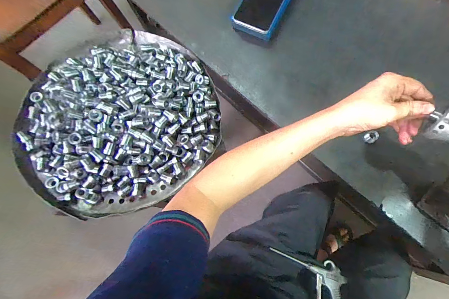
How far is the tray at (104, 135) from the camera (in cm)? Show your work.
Endpoints: (13, 128), (220, 128)
Real span ≈ 40.3 cm
Span in the image = 220 - 13 = 207 px
Focal length ≈ 250 px
Depth = focal length * real span / span in the image = 250 * 40.3 / 207 = 48.7 cm
